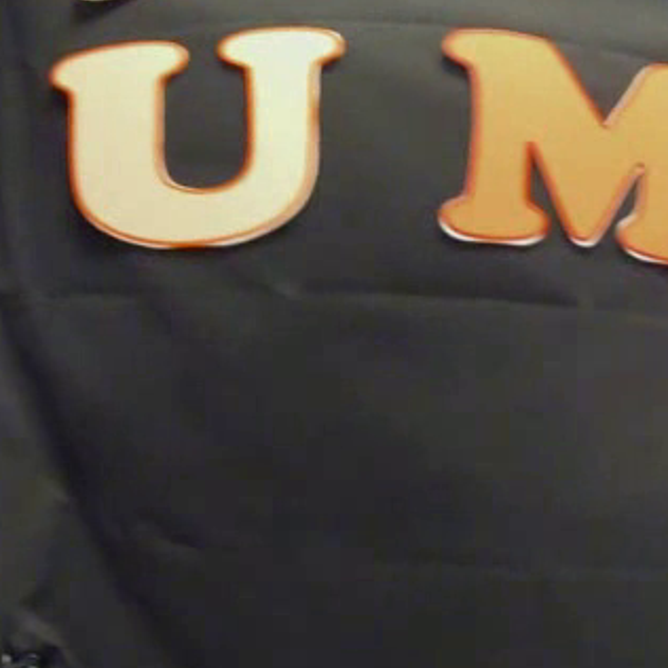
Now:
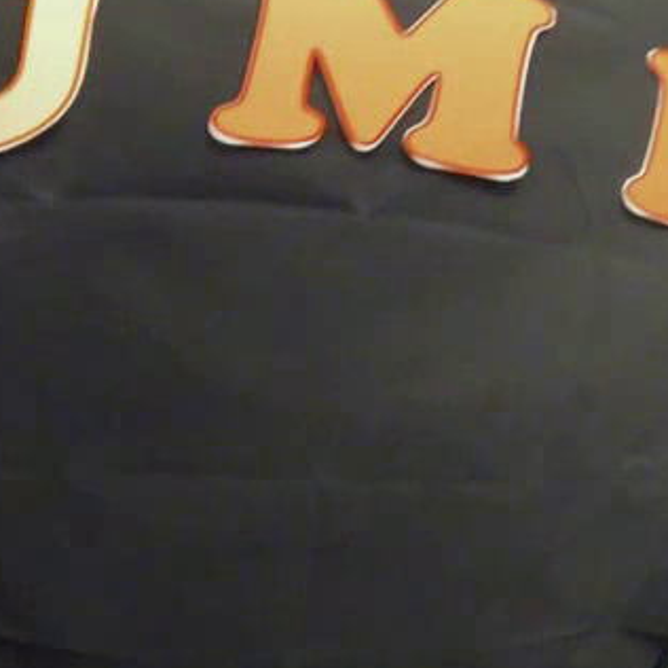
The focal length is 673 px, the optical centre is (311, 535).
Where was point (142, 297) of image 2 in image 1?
[384, 390]
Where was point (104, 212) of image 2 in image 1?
[344, 307]
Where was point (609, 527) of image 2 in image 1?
out of view
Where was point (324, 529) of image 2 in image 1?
[548, 612]
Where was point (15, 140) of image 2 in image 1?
[256, 231]
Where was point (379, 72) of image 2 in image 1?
[589, 165]
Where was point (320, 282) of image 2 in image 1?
[552, 376]
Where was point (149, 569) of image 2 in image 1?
[376, 649]
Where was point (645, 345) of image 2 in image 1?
out of view
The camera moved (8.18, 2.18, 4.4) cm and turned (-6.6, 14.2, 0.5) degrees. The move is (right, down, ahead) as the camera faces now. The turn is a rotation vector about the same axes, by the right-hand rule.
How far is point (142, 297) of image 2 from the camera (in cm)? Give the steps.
Match in image 1: (384, 390)
Lens distortion: too large to triangulate
Depth ≈ 67.9 cm
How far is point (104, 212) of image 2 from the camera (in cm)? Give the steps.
Match in image 1: (344, 307)
Lens distortion: too large to triangulate
Depth ≈ 61.3 cm
